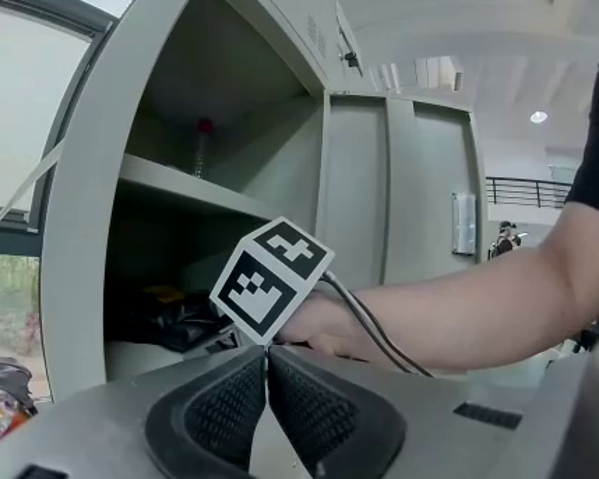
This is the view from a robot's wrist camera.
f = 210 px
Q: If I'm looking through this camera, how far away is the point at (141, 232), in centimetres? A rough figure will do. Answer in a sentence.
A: The photo places the point at (141, 232) at a depth of 41 cm.
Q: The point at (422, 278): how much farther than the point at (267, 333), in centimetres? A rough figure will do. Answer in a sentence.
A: Behind the point at (267, 333), at a greater camera distance, sits the point at (422, 278), by 12 cm.
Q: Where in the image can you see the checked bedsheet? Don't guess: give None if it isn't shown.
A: None
